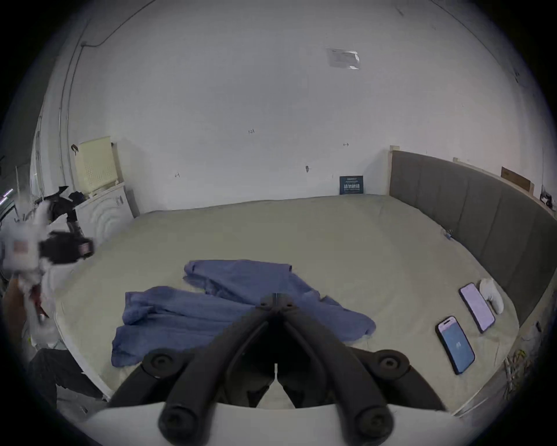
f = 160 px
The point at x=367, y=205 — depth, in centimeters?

83.1 cm

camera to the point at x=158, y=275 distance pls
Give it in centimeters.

47.5 cm

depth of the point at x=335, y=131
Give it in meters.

0.928 m

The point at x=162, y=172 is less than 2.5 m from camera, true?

Yes

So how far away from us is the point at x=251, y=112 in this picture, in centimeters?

90.0 cm

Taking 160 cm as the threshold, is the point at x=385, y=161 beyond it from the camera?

No

